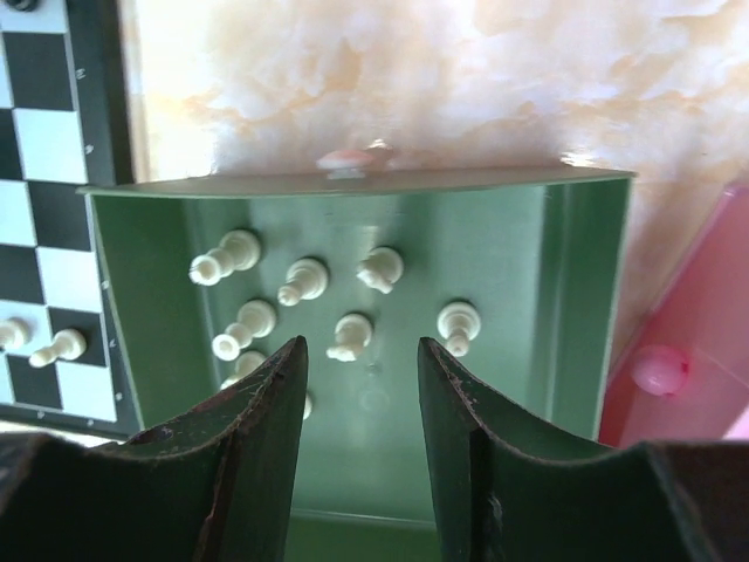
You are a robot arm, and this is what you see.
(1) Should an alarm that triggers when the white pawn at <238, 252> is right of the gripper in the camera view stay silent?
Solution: yes
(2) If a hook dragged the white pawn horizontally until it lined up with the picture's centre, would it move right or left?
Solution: right
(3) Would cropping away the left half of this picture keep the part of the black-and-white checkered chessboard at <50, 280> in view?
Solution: no
